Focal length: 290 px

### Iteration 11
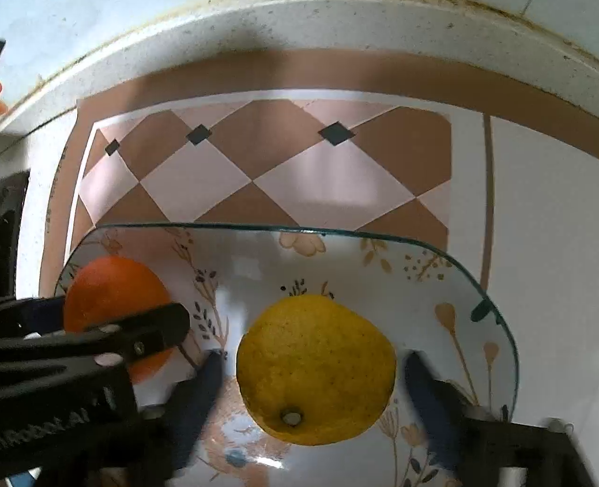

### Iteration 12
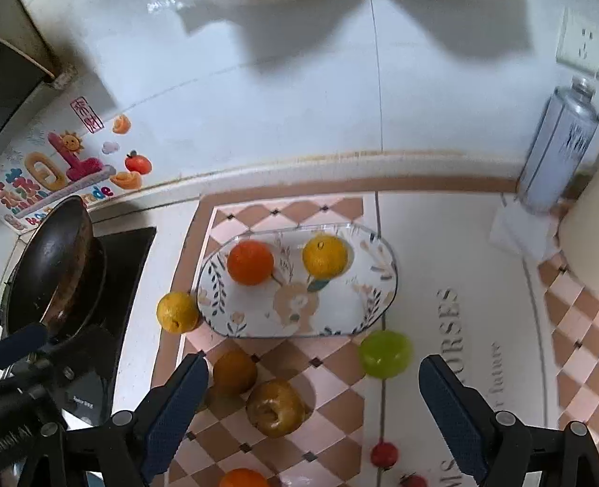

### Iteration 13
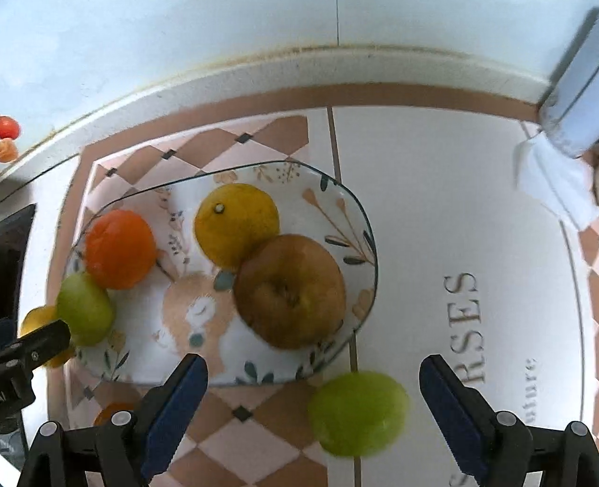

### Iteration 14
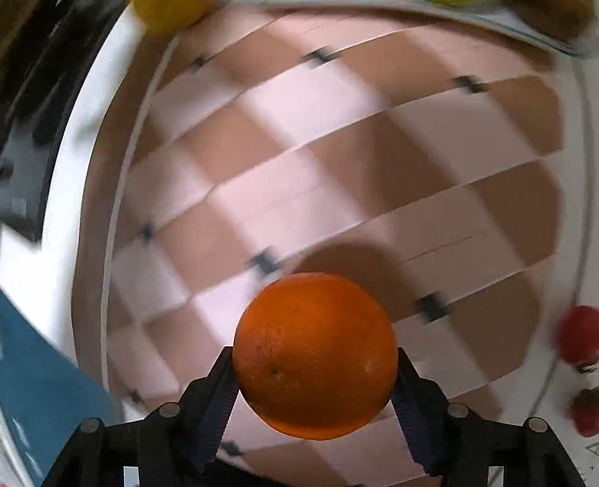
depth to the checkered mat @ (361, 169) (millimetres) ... 147
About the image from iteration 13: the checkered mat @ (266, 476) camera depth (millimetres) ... 164
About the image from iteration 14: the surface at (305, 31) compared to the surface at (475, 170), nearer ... surface at (475, 170)
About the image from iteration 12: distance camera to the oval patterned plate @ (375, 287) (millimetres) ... 362
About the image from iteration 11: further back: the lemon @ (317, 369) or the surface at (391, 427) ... surface at (391, 427)
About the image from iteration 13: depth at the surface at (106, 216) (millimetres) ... 191
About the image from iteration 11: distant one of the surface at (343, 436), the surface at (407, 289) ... surface at (407, 289)
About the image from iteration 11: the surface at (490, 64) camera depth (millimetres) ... 122
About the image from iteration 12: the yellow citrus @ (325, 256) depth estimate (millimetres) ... 351
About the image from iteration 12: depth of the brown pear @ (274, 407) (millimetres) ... 268
